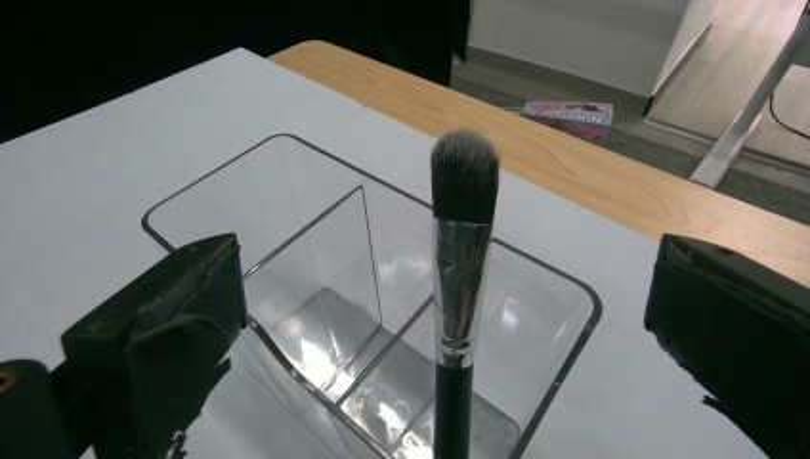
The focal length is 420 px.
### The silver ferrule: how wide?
14 millimetres

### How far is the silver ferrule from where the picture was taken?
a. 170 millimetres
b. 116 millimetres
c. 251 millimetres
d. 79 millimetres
b

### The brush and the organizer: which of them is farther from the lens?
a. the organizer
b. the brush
a

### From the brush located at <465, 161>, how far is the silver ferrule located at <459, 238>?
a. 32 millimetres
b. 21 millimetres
b

